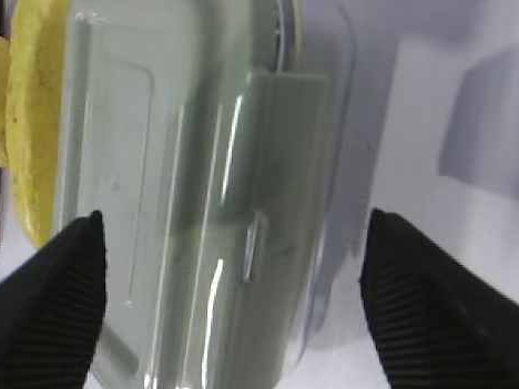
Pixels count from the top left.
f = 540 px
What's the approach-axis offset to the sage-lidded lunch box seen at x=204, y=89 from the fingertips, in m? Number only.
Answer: 0.023
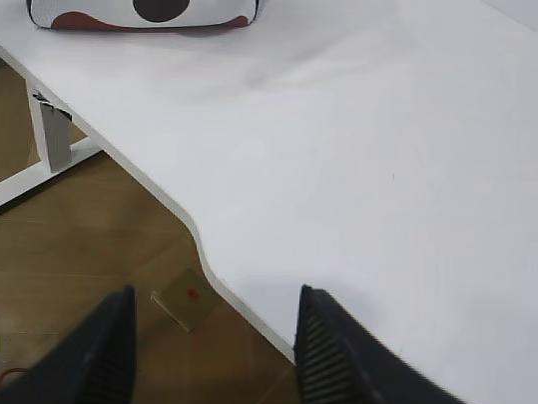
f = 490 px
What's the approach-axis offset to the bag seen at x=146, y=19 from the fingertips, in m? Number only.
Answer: 0.424
